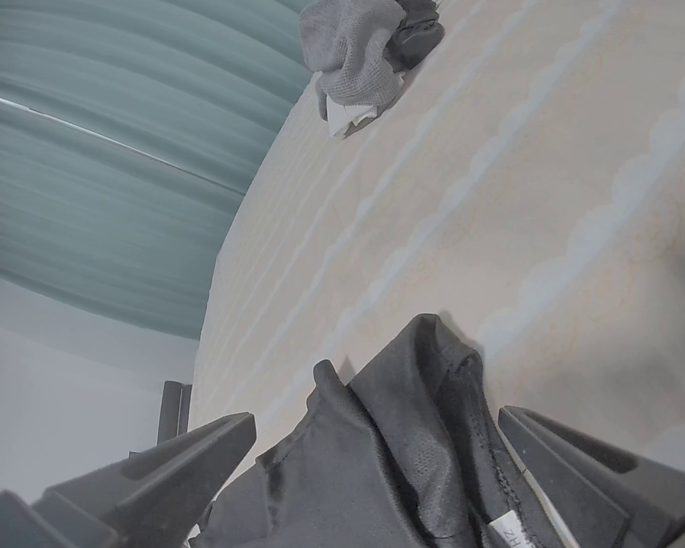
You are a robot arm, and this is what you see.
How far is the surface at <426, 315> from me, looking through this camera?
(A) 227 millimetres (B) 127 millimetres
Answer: (B)
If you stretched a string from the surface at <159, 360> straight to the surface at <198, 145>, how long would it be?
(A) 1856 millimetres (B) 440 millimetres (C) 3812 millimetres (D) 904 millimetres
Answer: (A)
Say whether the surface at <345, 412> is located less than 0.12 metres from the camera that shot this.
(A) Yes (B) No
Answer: (B)
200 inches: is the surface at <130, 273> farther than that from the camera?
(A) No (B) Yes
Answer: (A)
